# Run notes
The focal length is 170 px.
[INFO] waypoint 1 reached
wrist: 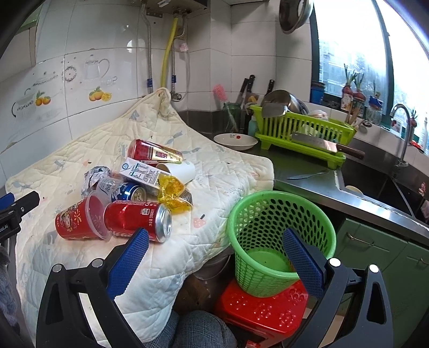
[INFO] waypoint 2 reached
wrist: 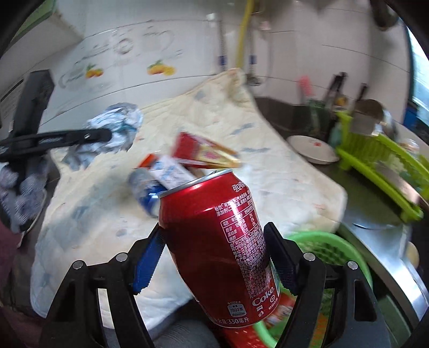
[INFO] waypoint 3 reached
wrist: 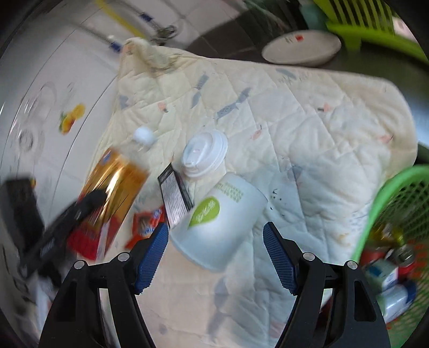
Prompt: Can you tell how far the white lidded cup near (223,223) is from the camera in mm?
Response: 138 mm

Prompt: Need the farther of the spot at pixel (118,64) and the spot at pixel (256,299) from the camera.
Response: the spot at pixel (118,64)

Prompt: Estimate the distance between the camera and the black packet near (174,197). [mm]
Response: 251 mm

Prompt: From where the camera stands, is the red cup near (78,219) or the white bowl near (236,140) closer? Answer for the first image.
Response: the red cup

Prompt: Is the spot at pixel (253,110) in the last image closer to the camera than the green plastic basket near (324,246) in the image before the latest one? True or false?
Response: true

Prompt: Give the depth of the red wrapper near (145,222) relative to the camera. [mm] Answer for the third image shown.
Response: 289 mm

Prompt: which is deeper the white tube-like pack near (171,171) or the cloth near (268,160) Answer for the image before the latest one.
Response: the cloth

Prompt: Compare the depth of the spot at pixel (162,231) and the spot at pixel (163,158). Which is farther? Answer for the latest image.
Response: the spot at pixel (163,158)

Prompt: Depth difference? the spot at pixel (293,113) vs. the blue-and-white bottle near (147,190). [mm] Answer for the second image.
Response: 337 mm

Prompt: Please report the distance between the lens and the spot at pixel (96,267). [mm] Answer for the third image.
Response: 60 mm

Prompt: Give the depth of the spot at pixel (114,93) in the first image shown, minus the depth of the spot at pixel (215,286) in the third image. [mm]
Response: 337 mm

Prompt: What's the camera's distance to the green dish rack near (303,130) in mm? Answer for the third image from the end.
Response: 536 mm

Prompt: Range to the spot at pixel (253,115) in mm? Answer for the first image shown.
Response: 824 mm

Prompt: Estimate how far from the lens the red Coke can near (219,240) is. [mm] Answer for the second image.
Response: 80 mm

